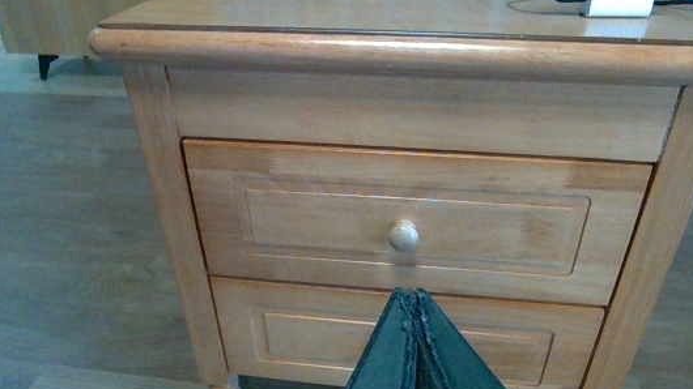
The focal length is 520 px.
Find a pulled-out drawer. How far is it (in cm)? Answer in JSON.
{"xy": [455, 223], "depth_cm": 43.9}
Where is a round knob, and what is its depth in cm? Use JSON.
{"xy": [403, 236], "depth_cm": 43.1}
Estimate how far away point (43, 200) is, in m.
1.135
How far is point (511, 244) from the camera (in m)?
0.444
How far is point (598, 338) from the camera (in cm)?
49.5
